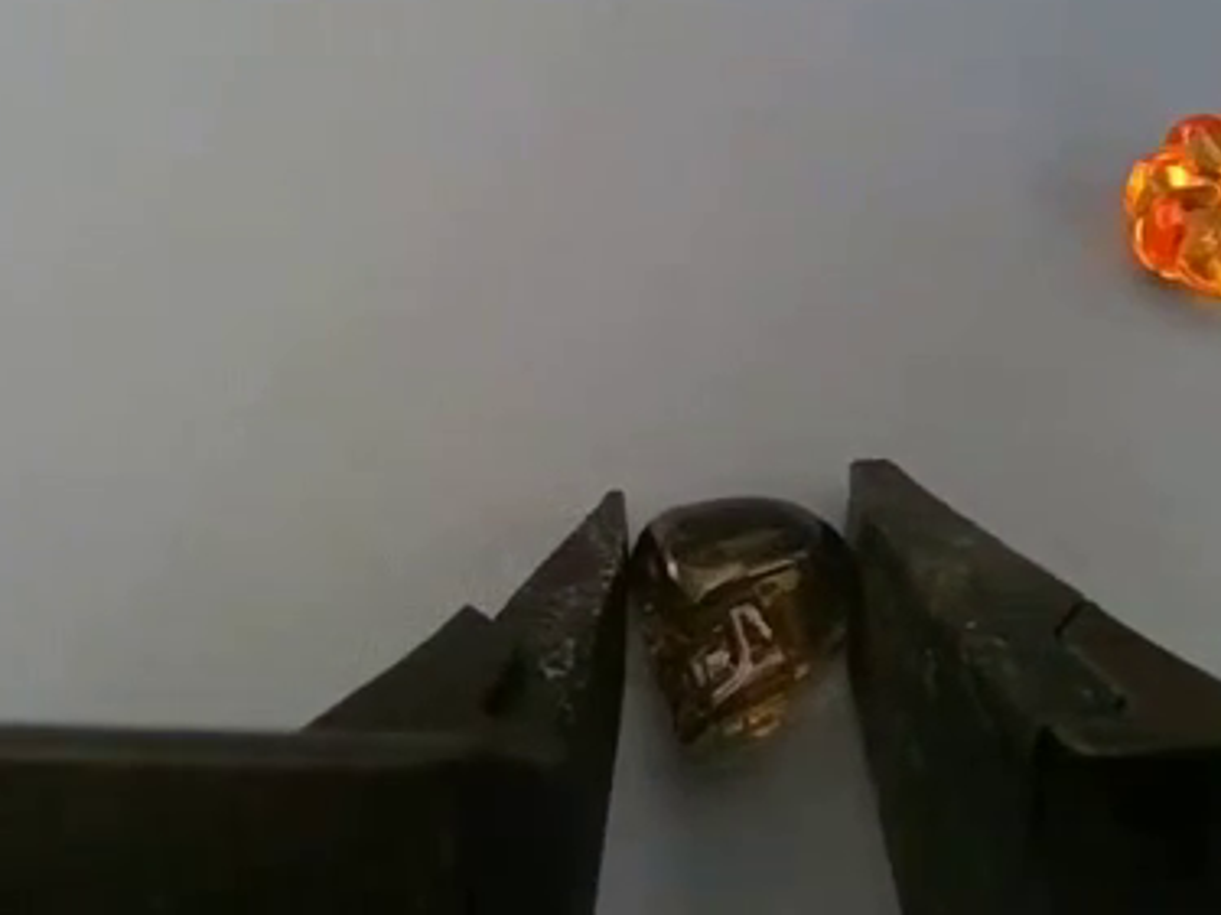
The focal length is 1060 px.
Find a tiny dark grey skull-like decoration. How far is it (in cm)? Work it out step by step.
Location: (740, 568)
Edges: (724, 498), (774, 730)
Size in the image = sqrt((774 - 724)^2 + (730 - 498)^2) = 237 px
Real size ≈ 1.9 cm
Depth = focal length * real size / size in the image = 1060 * 1.9 / 237 = 8.5 cm
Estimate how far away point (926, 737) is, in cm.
7.5
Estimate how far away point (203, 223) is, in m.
0.113
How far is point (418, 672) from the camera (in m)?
0.064
